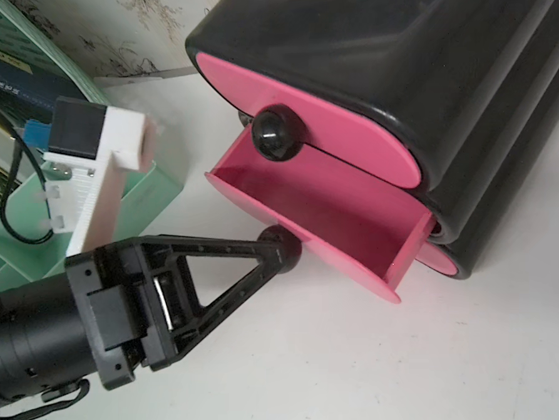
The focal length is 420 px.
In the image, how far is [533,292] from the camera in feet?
0.894

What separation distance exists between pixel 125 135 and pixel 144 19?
41.9cm

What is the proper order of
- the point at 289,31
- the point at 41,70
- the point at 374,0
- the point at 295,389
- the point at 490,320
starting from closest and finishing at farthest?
the point at 374,0 < the point at 289,31 < the point at 490,320 < the point at 295,389 < the point at 41,70

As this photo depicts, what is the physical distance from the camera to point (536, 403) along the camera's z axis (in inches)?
9.51

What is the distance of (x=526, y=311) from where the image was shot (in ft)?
0.884

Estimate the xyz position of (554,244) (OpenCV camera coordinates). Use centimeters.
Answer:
(20.5, 2.4, 28.0)

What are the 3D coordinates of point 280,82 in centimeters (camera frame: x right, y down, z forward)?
(0.2, -6.1, 22.4)

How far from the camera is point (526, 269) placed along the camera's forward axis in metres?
0.282

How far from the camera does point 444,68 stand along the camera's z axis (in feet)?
0.615

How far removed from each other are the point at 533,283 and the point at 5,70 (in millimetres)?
613

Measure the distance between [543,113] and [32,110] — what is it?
616 mm

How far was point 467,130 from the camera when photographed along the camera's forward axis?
0.642 ft

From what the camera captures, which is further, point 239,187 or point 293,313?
point 293,313

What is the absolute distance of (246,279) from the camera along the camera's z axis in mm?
272

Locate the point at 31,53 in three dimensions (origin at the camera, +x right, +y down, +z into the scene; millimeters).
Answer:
(-325, -197, 670)

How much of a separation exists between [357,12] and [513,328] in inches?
8.62

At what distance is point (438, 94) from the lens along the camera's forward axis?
185mm

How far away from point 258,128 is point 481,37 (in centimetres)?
12.5

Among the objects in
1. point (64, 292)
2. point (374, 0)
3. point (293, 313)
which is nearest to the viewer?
point (374, 0)

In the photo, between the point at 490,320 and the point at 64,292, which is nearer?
the point at 64,292

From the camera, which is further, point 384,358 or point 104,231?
point 384,358

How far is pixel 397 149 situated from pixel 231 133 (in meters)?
0.354

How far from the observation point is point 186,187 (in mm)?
513
